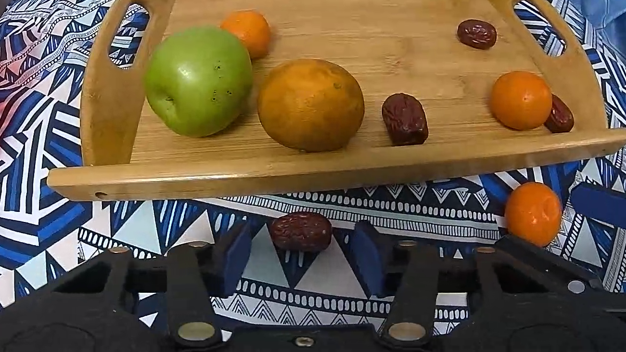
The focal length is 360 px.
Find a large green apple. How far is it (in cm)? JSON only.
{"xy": [199, 79], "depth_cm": 15.8}
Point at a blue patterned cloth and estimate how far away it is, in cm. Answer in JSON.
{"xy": [40, 136], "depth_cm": 21.1}
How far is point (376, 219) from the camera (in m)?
0.18
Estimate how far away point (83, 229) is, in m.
0.17
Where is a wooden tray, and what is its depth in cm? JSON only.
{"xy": [258, 174], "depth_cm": 16.2}
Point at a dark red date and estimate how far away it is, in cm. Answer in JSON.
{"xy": [301, 231], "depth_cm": 16.0}
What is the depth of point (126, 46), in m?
0.26
